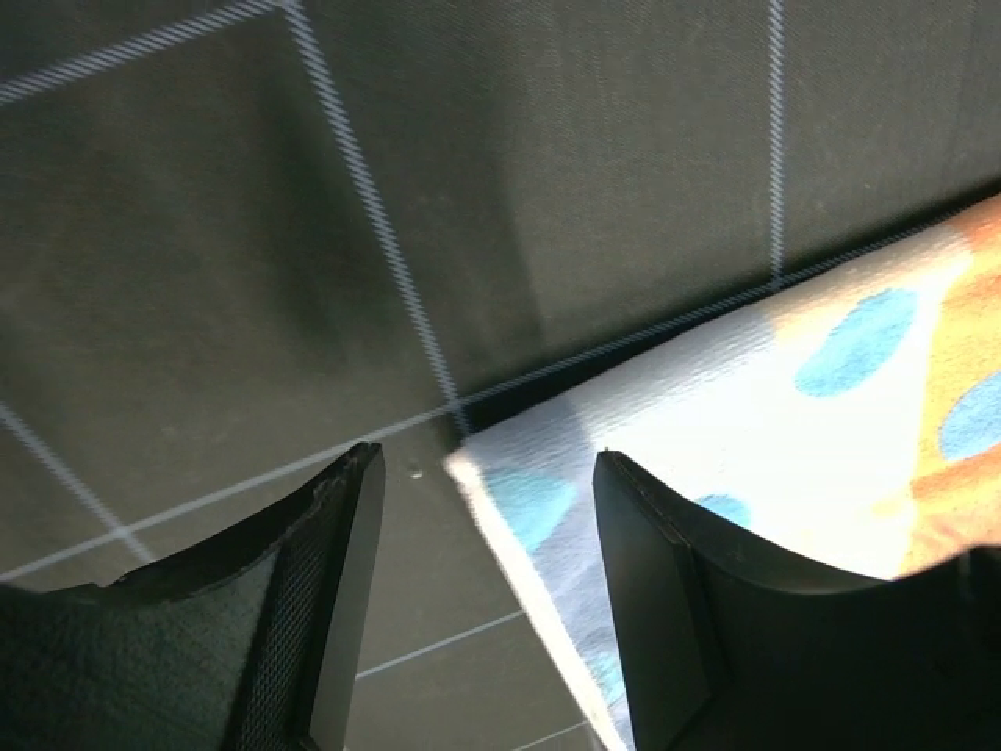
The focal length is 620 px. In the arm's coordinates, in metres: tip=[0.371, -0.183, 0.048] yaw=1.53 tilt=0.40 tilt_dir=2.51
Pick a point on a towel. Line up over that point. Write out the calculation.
Towel: pixel (825, 415)
Where the gripper would land: (461, 380)
Gap right in the picture ≈ 0.125 m
Gap up in the picture ≈ -0.027 m
Picture right, in the arm's axes = (cos(yaw), sin(yaw)) = (cos(1.53), sin(1.53)) = (0.041, 0.999)
Picture up, in the arm's axes = (-sin(yaw), cos(yaw)) = (-0.999, 0.041)
Move = gap right * picture right + gap up * picture up = 0.125 * (0.041, 0.999) + (-0.027) * (-0.999, 0.041) = (0.032, 0.124) m
Target = tip + move = (0.371, -0.183) + (0.032, 0.124) = (0.403, -0.059) m
Distance to move = sqrt(0.032^2 + 0.124^2) = 0.128 m
Lined up before moving (within 0.02 m)? 0.128 >= 0.02, so no
